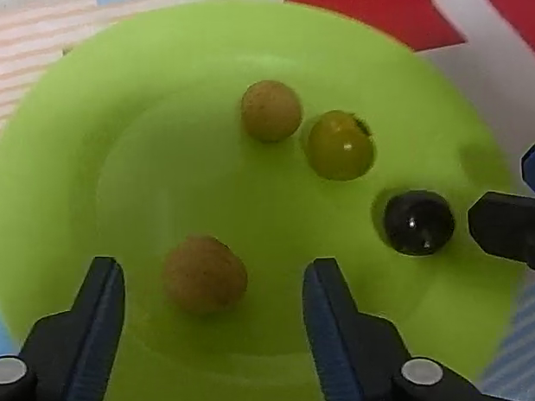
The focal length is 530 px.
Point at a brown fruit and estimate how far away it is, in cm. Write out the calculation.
Position in the image: (205, 272)
Endpoints: (173, 248), (232, 307)
Size in pixels = sqrt((232 - 173)^2 + (307 - 248)^2) = 83 px
Actual size ≈ 2.8 cm
Distance = focal length * actual size / size in pixels = 530 * 2.8 / 83 = 17.9 cm
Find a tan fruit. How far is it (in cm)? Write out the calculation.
Position in the image: (270, 111)
Endpoints: (271, 79), (271, 143)
Size in pixels = 143 - 79 = 64 px
Actual size ≈ 2.7 cm
Distance = focal length * actual size / size in pixels = 530 * 2.7 / 64 = 22.4 cm
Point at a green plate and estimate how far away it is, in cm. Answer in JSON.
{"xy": [65, 155], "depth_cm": 21.3}
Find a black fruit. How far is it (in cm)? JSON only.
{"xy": [418, 223], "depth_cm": 18.3}
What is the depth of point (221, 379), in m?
0.163
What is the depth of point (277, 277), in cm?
19.3
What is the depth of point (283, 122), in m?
0.222
